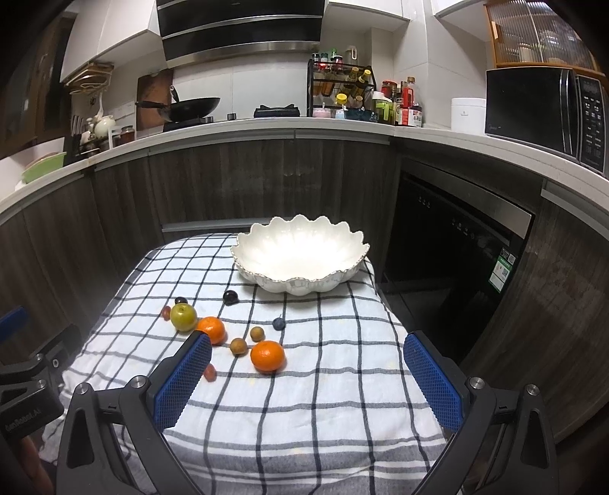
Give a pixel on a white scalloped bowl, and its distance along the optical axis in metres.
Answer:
[301,259], 0.551 metres

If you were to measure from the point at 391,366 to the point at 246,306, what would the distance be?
26.9 centimetres

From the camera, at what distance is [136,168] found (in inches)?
28.43

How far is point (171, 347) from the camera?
0.317m

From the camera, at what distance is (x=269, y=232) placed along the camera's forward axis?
1.921 ft

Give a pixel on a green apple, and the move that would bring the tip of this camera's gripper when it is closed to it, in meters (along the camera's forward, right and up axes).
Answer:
(184, 317), offset (0.204, -0.200, -0.052)

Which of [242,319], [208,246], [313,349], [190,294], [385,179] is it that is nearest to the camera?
[313,349]

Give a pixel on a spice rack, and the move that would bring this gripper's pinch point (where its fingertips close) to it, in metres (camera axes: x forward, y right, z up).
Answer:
(341, 91), offset (0.868, 0.177, 0.941)

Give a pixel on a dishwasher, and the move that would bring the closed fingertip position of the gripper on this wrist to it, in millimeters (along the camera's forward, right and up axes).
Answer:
(449, 244), offset (423, 384, 86)

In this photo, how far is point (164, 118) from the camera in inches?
32.67

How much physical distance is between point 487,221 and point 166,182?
1061mm

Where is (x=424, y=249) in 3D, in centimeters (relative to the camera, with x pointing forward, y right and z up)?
(69.1, 37.7, 4.1)

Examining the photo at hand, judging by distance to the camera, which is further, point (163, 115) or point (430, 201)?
point (163, 115)

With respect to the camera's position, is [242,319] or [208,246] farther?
[208,246]

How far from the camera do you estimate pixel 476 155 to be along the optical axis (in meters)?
0.392

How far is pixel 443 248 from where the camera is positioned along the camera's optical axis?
584 millimetres

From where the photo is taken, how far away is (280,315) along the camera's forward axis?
397mm

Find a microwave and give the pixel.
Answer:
[544, 114]

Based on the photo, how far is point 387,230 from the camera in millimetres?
962

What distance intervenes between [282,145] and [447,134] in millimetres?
550

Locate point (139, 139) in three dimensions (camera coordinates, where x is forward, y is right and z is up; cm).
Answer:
(64.5, -65.6, 47.7)

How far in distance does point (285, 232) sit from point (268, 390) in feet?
1.353
